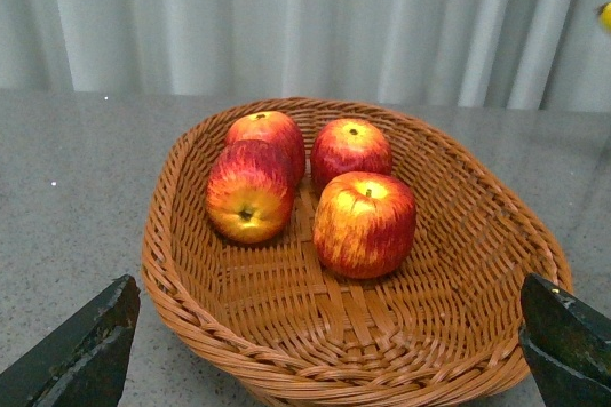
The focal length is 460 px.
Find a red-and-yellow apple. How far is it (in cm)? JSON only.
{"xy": [364, 228], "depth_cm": 27.8}
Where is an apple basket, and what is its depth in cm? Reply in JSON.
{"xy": [362, 359], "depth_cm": 25.4}
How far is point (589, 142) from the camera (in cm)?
57.1
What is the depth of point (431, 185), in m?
0.383
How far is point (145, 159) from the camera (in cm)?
48.7
